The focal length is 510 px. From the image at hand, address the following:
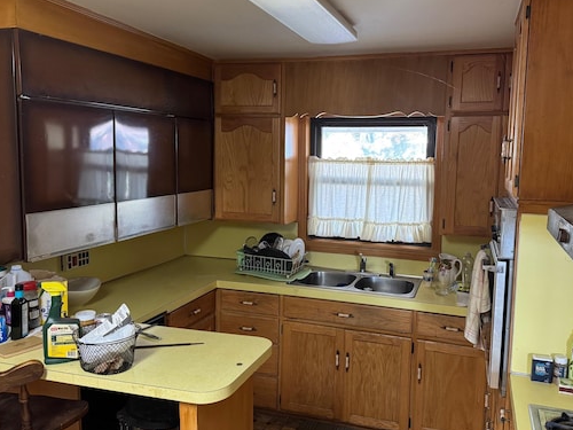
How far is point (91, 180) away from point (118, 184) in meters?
0.21

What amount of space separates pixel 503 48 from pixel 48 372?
2839mm

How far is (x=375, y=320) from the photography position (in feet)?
9.91

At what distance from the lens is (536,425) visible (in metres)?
1.61

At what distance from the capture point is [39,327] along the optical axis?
2191 millimetres

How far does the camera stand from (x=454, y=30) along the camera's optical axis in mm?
2564

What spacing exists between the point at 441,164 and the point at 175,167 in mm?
1729

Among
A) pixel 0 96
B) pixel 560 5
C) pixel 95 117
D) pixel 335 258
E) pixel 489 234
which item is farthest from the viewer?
pixel 335 258

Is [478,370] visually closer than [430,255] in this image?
Yes

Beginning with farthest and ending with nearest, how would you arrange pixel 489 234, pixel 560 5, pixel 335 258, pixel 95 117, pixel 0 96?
pixel 335 258, pixel 489 234, pixel 95 117, pixel 0 96, pixel 560 5

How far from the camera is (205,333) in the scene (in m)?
2.15

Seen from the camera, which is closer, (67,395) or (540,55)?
(540,55)

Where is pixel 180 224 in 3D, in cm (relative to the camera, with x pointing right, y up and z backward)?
(-68, -6, -331)

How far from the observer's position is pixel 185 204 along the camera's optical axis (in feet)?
11.0

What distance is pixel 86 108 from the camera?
2.45 meters

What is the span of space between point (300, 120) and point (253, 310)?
1.39 m

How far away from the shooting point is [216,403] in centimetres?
183

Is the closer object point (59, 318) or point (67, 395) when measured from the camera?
point (59, 318)

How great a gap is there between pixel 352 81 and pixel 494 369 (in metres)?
1.99

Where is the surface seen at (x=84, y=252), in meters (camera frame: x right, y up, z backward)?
(-1.18, -0.22, -3.02)

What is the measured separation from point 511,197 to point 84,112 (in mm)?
1998

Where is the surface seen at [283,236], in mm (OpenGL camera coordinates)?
(-19, -162, -3790)

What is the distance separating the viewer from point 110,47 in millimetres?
2589
